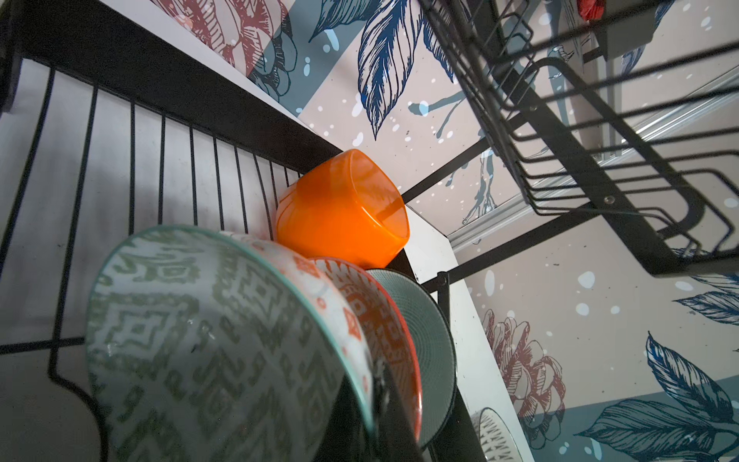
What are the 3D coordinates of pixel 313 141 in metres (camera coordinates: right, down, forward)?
(-0.056, -0.081, 0.266)

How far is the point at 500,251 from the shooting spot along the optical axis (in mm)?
228

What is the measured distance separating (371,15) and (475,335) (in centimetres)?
56.6

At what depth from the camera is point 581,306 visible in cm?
55.6

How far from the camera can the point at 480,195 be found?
0.690m

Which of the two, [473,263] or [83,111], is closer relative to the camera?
[83,111]

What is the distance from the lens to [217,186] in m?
0.210

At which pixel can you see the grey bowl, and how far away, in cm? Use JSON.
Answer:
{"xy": [200, 340], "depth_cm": 12.7}

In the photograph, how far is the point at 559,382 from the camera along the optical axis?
54.0 centimetres

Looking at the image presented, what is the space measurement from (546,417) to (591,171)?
1.863 feet

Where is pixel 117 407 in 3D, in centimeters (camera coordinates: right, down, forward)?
(-10.6, 7.1, 10.9)

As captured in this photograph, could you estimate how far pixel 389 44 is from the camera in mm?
395

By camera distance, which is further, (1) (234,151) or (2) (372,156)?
(2) (372,156)

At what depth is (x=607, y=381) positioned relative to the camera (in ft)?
1.625

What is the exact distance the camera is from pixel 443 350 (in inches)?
6.54

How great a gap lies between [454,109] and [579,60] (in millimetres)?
193

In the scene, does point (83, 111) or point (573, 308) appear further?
point (573, 308)

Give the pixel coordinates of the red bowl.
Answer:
(384, 320)

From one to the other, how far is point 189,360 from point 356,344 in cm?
10.3
